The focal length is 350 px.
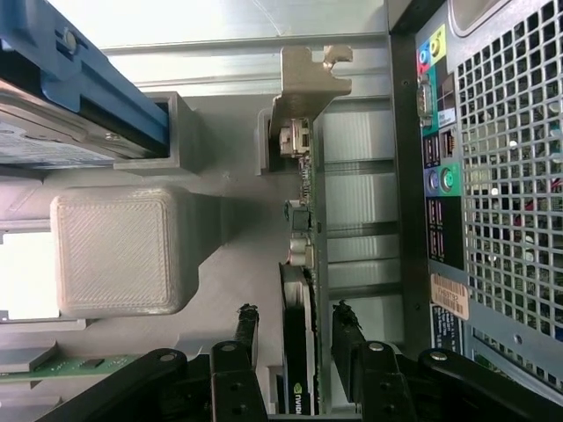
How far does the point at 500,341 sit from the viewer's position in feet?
0.48

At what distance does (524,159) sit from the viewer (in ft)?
0.41

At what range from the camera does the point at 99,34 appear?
21.3cm

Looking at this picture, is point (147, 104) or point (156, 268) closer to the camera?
point (156, 268)

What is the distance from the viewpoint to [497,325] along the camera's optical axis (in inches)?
5.75

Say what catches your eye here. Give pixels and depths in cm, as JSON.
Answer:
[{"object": "gpu", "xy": [297, 370], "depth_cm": 14.0}]

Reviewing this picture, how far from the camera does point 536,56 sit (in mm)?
117

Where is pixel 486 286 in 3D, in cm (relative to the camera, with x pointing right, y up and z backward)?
(9.2, -3.2, -15.3)

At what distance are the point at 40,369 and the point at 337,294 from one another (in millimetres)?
178

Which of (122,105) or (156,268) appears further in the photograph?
(122,105)

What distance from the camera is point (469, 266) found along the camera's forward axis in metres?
0.17

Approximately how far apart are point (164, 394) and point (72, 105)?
0.08 metres

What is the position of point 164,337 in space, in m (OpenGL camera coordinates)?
(-0.072, -0.076, -0.214)

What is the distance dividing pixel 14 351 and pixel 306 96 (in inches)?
8.92

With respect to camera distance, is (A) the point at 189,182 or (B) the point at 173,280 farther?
(A) the point at 189,182

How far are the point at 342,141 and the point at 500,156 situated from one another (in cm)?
9.8

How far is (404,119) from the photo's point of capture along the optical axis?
200 mm

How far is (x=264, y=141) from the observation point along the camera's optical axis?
178 mm
